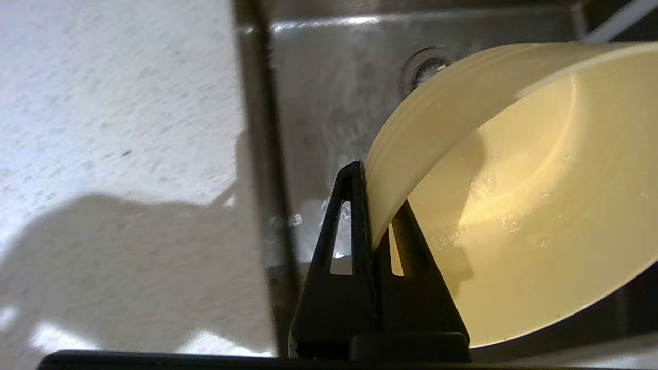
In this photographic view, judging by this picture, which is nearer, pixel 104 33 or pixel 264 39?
pixel 104 33

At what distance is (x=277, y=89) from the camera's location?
0.455m

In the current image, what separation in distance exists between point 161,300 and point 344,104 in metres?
0.338

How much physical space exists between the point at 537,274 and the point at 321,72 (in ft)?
1.256

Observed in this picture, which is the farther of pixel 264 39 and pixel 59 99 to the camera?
pixel 264 39

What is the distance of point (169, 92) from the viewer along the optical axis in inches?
9.26

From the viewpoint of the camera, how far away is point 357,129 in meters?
0.468

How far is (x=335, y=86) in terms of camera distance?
1.535 feet

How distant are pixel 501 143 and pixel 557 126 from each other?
2.3cm

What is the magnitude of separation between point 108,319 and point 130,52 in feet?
0.605

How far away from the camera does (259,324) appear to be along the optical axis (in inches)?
9.34

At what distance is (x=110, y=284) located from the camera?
0.737 feet

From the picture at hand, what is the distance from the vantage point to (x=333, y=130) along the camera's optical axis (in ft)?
1.523

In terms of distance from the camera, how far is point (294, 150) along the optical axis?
0.456 meters

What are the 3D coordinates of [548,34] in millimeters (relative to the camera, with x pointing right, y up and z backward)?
(325, 226, -493)

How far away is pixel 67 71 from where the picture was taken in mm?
229

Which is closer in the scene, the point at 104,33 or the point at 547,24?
the point at 104,33

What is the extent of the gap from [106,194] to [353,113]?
0.322 metres

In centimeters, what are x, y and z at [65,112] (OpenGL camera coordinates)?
(-18.2, 5.2, -22.8)

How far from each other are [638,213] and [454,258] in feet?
0.262

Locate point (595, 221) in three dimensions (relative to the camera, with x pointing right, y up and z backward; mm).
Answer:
(122, -16, -153)
